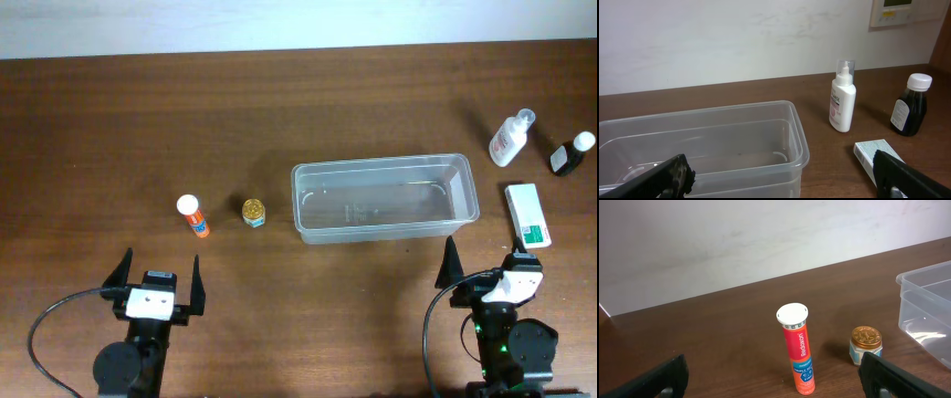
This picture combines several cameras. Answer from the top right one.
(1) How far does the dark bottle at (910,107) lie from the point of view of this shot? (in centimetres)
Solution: Around 30.6 cm.
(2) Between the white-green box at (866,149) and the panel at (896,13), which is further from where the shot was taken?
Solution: The panel, it's more distant.
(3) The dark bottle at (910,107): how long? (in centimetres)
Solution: About 11.6 cm, I think.
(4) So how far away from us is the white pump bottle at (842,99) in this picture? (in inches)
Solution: Somewhere near 12.6 in.
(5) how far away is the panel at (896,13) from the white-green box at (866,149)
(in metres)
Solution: That's roughly 0.478 m.
